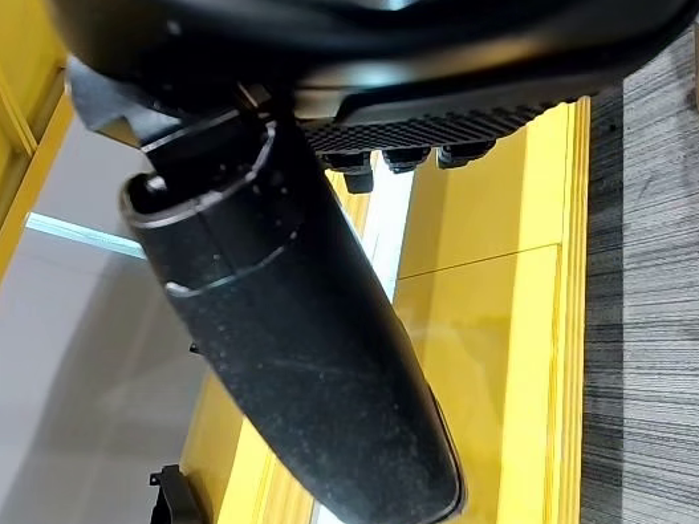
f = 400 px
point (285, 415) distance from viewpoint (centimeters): 7.6
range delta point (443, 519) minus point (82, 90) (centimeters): 3.8
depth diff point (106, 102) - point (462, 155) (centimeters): -4.9
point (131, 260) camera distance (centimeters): 98.3
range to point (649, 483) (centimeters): 57.2
